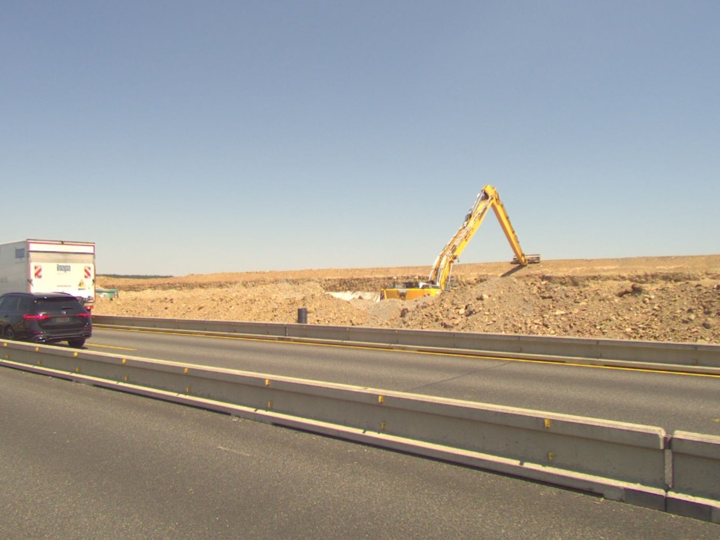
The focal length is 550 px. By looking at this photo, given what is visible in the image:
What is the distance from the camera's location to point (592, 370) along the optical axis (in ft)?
33.4

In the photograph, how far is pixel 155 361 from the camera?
11.5 metres

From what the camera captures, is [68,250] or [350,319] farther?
[350,319]

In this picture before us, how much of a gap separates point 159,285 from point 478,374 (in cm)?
6620

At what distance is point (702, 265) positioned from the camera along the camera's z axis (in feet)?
116

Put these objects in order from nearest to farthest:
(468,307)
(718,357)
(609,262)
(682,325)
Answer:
(718,357) → (682,325) → (468,307) → (609,262)

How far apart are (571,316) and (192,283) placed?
5548 cm

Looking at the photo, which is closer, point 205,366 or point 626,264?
point 205,366

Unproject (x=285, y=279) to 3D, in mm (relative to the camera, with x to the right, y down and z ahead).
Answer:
(-7691, 908, 56514)

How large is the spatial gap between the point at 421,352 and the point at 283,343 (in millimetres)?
4357

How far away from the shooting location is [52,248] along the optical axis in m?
18.8

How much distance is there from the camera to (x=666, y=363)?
33.1 ft

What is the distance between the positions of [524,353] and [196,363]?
6722mm

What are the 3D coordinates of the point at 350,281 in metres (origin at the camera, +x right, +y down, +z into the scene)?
(-0.96, 1.06, 50.75)

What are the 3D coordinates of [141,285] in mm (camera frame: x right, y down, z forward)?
(-29305, 1996, 71710)

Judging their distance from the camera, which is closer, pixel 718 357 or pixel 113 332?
pixel 718 357

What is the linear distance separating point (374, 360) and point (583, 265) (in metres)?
32.1

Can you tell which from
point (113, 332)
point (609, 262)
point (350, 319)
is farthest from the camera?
point (609, 262)

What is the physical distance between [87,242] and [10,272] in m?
3.25

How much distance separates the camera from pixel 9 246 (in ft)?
65.7

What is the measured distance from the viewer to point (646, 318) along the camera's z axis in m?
15.7

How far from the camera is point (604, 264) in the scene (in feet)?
128

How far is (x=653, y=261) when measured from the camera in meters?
37.5
